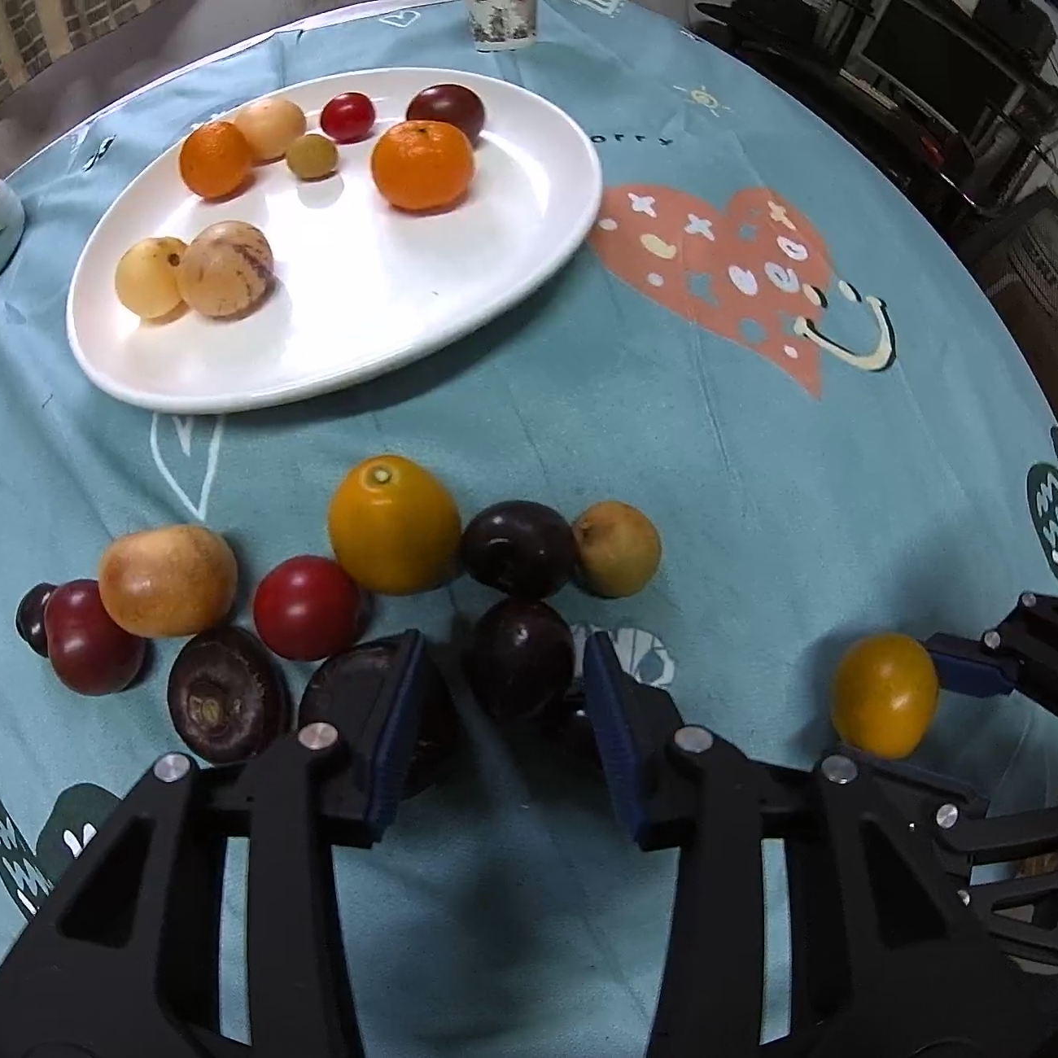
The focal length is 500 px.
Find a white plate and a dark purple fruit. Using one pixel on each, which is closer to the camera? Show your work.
White plate: at (374, 288), depth ≈ 17.8 cm
Dark purple fruit: at (519, 548), depth ≈ 13.4 cm
Comparison: 13.4 < 17.8
Closer: dark purple fruit
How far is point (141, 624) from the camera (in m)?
0.11
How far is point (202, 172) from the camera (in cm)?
17.5
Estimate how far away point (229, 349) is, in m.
0.17
